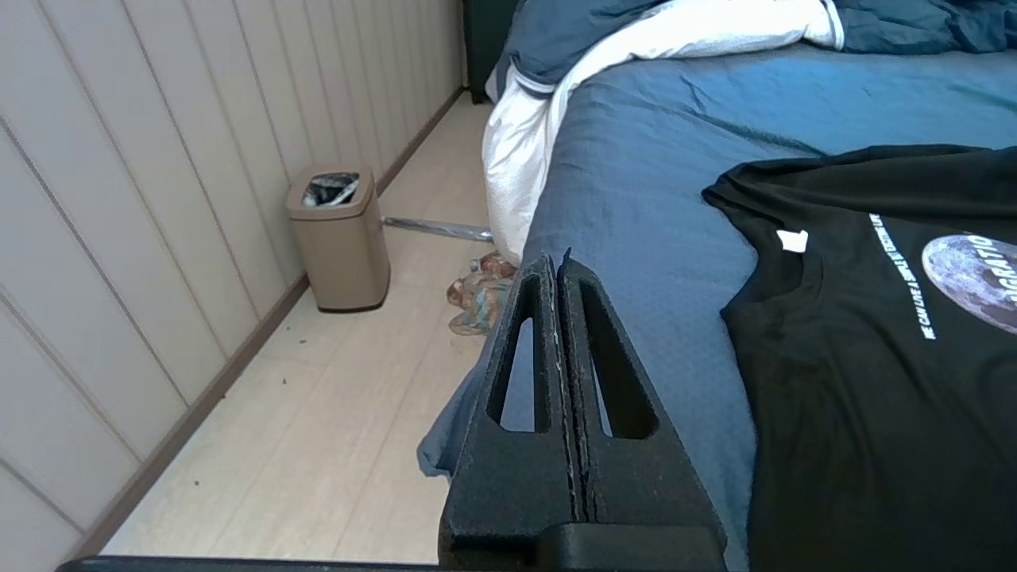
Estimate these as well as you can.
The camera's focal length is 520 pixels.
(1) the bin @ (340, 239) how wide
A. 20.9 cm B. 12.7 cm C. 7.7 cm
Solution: A. 20.9 cm
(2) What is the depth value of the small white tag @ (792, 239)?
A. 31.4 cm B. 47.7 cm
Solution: B. 47.7 cm
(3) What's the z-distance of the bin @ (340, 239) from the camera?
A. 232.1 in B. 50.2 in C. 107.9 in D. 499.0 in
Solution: B. 50.2 in
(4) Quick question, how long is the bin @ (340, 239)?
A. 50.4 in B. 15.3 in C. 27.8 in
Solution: B. 15.3 in
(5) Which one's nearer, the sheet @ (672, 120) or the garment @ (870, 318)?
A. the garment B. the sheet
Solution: A. the garment
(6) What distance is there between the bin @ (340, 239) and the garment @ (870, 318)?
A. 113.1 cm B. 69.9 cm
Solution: A. 113.1 cm
